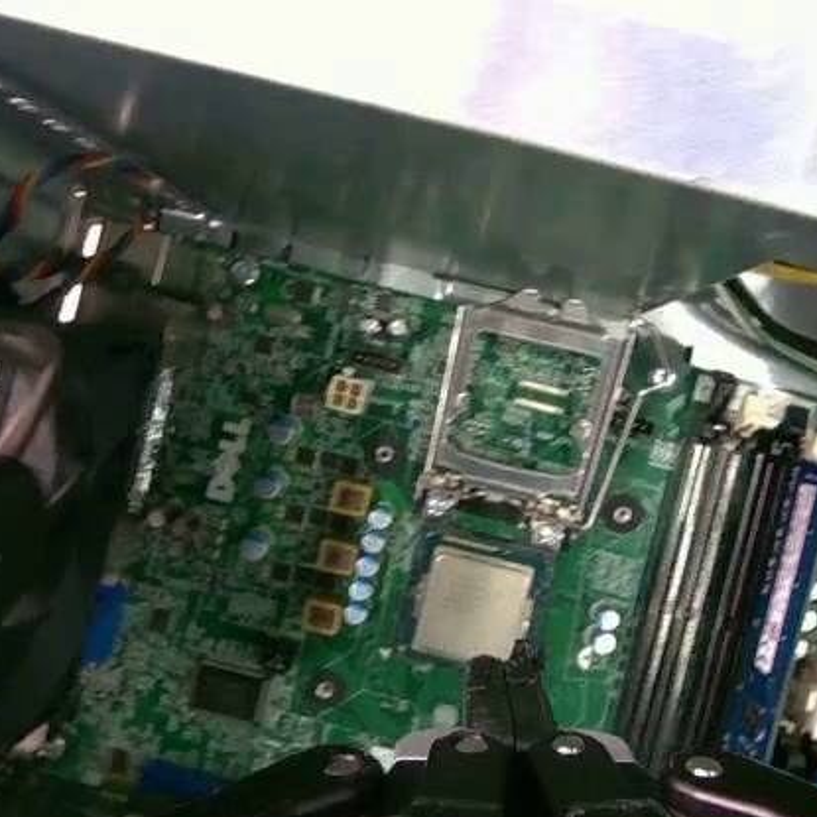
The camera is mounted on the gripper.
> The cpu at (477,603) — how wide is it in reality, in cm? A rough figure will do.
3 centimetres
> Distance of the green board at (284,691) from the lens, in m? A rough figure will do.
0.24 metres
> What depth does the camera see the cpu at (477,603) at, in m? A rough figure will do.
0.24 metres
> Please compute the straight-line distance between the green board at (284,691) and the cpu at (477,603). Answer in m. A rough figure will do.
0.07 metres
